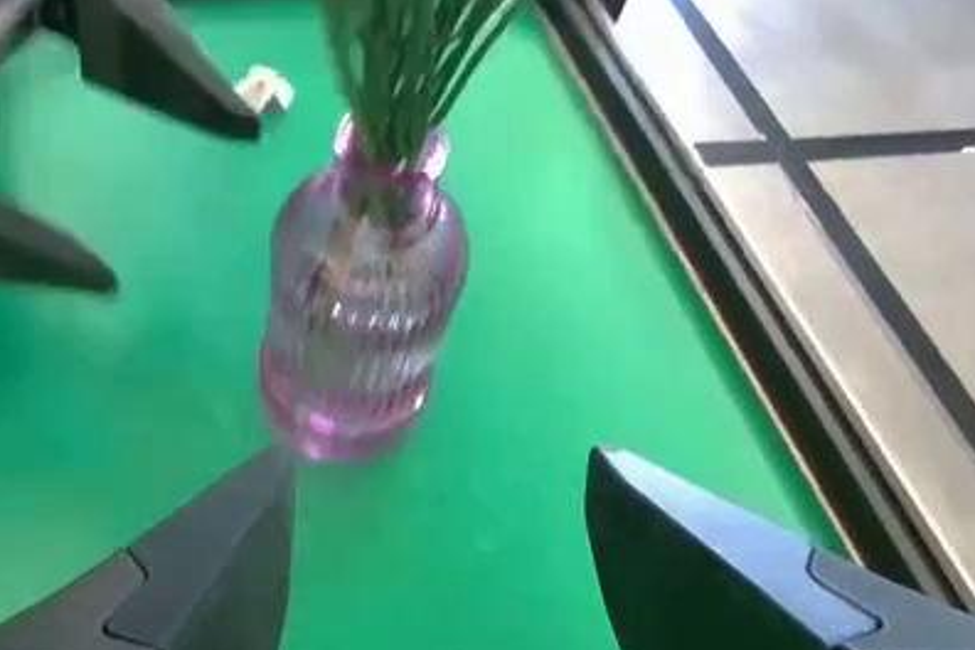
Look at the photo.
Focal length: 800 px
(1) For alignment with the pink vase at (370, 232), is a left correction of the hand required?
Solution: yes
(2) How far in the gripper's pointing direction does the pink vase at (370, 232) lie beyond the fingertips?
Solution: Estimated 112 millimetres.
